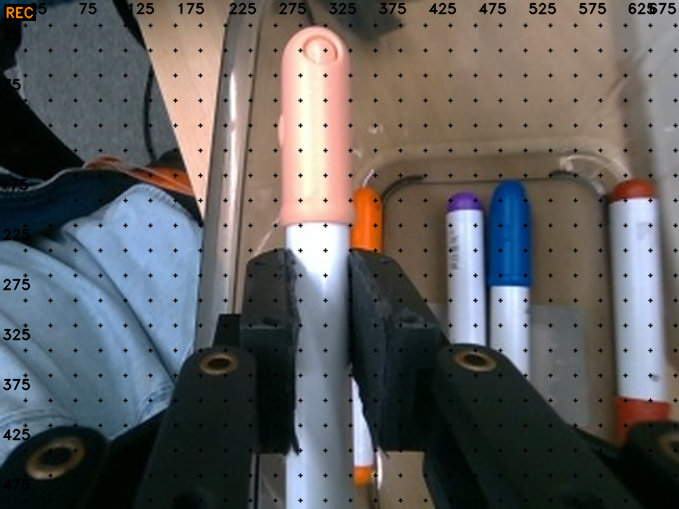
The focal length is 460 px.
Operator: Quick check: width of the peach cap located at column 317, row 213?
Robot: 0.015 m
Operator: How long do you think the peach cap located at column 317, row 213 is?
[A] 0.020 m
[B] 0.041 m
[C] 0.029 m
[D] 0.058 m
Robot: B
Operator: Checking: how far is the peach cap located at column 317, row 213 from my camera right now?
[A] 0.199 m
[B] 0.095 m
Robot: B
